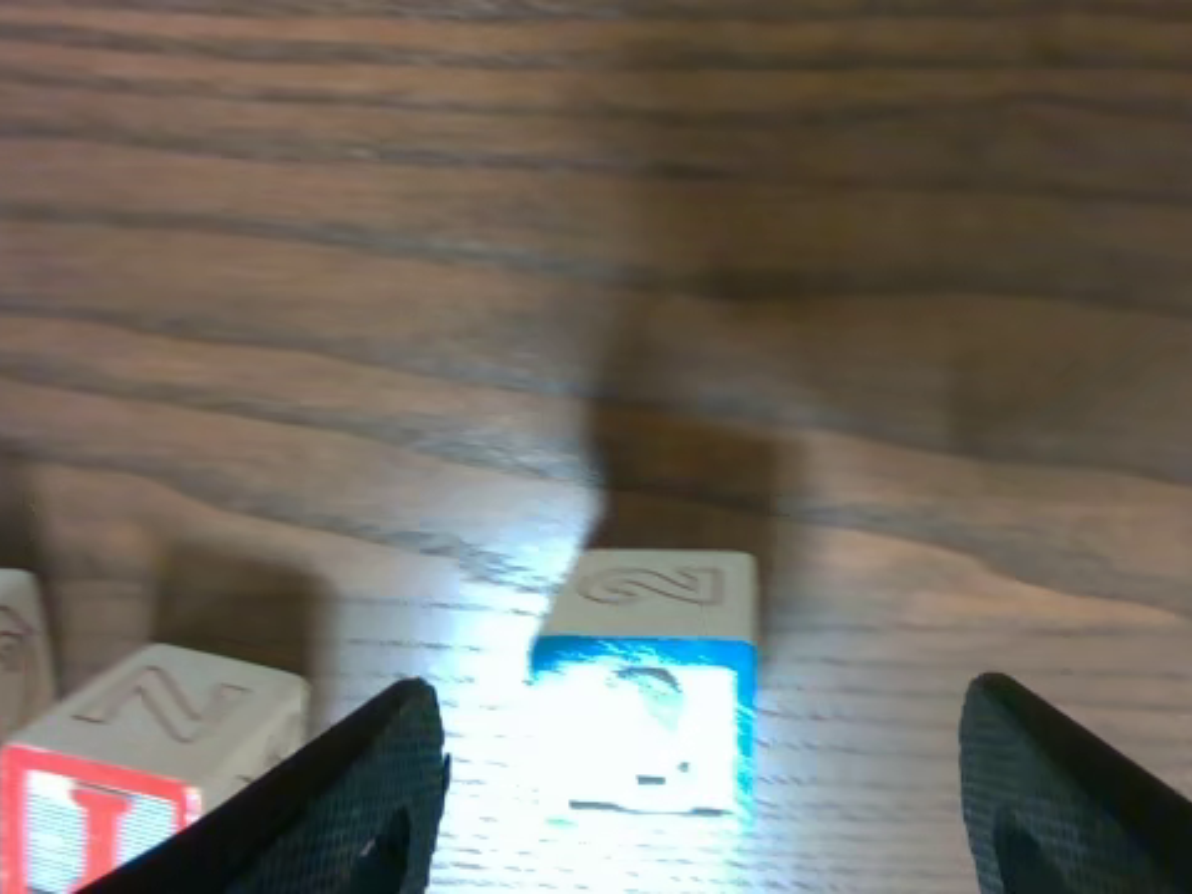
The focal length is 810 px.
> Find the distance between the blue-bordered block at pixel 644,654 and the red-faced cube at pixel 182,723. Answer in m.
Best guess: 0.079 m.
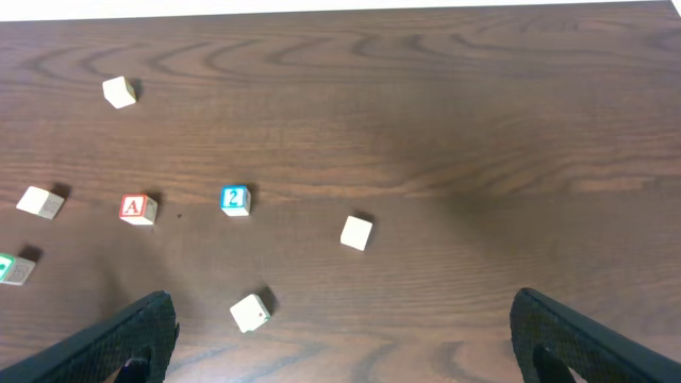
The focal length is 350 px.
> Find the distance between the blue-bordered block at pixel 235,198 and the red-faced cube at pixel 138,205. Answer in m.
Best guess: 0.122 m.
